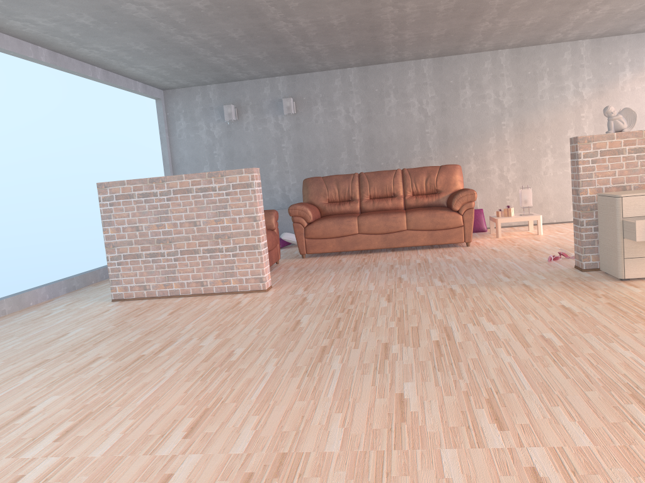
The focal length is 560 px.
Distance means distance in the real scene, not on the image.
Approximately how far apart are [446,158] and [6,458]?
22.7 feet

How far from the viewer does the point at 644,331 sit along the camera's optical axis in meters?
2.79

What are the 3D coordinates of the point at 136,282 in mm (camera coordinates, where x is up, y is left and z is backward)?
(-363, 1632, -4914)

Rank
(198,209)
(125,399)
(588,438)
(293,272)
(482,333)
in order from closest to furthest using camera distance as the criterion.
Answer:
(588,438) < (125,399) < (482,333) < (198,209) < (293,272)

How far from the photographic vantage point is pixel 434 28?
6235 mm

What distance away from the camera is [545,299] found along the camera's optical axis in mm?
3621

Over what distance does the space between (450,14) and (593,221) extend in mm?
2706

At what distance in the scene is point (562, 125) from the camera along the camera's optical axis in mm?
7719

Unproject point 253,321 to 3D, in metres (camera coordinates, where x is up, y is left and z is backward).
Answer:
(-0.54, 0.46, -3.76)

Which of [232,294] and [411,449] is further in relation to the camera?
[232,294]

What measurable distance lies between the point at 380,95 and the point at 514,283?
454 centimetres

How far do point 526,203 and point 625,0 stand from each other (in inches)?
95.4

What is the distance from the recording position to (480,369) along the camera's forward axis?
2478mm

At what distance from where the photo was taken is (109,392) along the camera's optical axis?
262 cm

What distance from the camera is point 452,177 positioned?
7.01 metres

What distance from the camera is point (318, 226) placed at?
656 cm

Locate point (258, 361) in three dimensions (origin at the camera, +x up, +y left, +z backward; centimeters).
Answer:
(-62, 33, -288)

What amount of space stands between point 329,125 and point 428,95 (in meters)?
1.46

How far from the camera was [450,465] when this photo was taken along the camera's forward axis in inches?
66.7

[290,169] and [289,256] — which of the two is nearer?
[289,256]

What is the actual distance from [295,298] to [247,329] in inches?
35.0

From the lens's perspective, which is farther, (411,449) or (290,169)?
(290,169)

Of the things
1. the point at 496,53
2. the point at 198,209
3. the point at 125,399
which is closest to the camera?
the point at 125,399
